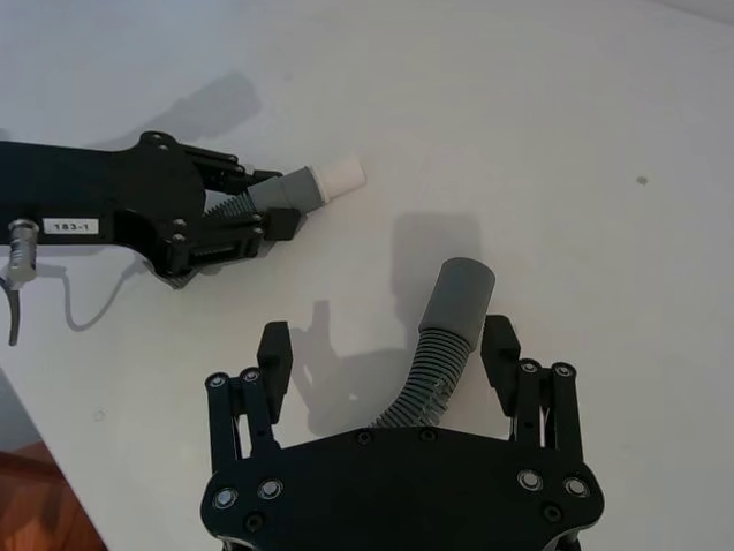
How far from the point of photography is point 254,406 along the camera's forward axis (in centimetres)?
14.1

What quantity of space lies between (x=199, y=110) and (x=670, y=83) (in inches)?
12.27

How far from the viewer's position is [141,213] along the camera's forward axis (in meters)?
0.208

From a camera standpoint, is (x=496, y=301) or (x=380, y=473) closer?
(x=380, y=473)

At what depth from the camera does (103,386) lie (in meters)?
0.251

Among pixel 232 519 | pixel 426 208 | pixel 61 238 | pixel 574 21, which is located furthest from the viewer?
pixel 574 21

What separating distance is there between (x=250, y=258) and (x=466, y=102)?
0.167 meters

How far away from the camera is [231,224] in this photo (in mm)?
238

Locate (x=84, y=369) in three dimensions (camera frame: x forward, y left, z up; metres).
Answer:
(0.258, 0.162, -0.054)

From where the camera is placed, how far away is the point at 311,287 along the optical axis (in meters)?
0.252

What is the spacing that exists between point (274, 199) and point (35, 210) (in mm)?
113

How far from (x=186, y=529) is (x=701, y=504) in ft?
0.728

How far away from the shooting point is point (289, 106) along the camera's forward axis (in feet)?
1.034

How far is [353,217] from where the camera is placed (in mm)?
266

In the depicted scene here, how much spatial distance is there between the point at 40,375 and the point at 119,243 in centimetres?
11.0

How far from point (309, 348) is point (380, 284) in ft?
0.167

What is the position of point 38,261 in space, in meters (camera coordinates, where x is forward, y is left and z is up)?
(0.299, 0.218, 0.010)

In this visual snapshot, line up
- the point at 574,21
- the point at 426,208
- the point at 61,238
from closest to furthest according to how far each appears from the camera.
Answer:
the point at 61,238
the point at 426,208
the point at 574,21

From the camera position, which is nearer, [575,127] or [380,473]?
[380,473]

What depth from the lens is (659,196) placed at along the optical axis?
9.33 inches

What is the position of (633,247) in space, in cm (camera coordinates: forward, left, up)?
(22.7, -13.5, 1.4)

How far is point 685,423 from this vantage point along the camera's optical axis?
0.189m

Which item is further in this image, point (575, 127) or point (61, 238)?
point (575, 127)
